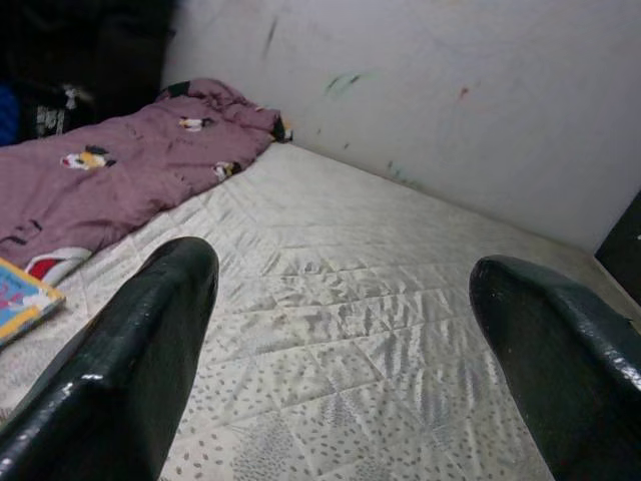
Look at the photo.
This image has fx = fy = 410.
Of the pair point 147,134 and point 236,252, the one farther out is point 147,134.
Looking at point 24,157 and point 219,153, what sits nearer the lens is point 24,157.
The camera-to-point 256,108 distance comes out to 59 inches.
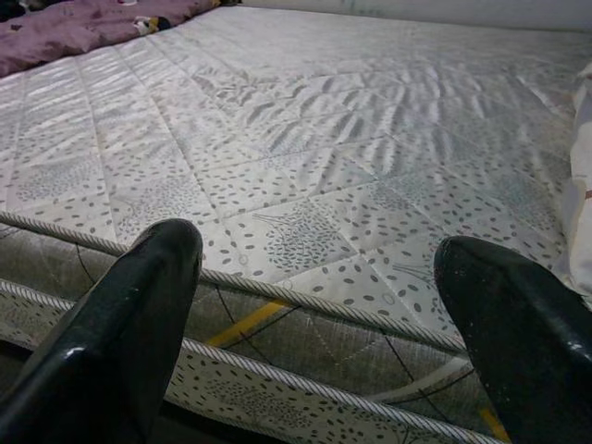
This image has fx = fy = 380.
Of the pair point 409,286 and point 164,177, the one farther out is point 164,177.
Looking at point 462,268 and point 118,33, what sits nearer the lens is point 462,268.
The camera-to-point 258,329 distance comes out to 12 inches.
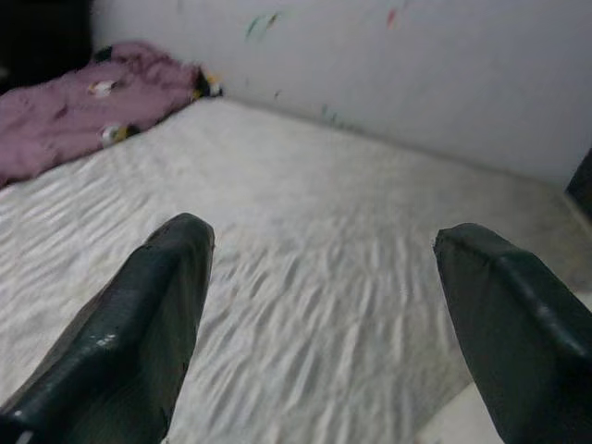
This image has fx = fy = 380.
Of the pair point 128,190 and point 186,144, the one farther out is point 186,144.
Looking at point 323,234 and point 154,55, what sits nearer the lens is point 323,234.
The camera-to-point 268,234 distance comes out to 30 inches.
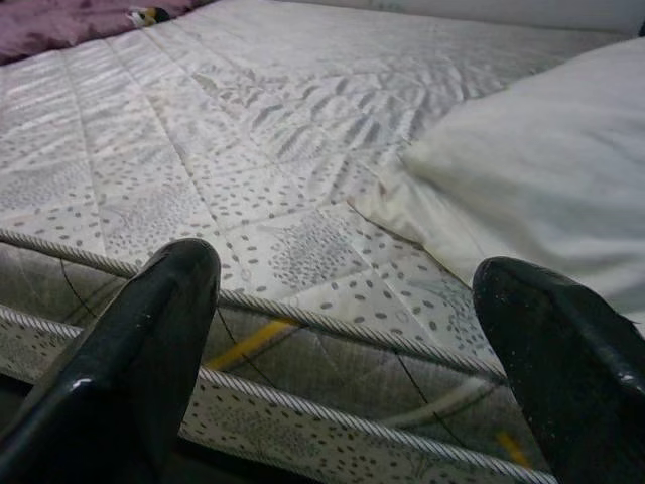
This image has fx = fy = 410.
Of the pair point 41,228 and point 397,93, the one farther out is point 397,93.
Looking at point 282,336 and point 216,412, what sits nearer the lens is point 282,336.
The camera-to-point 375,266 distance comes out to 14 inches.
